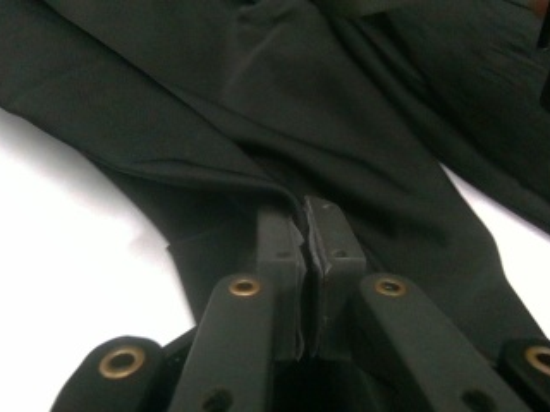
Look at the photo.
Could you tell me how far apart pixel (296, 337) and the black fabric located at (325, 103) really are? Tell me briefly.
My estimate is 13.6 cm.
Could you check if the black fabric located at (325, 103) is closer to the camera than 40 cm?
yes
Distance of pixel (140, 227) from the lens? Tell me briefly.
Close to 11.8 cm.
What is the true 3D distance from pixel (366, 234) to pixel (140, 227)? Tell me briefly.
Best guess: 9.7 cm.
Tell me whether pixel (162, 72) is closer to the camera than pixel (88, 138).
no
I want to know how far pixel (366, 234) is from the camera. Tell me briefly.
I'd estimate 16.7 cm.
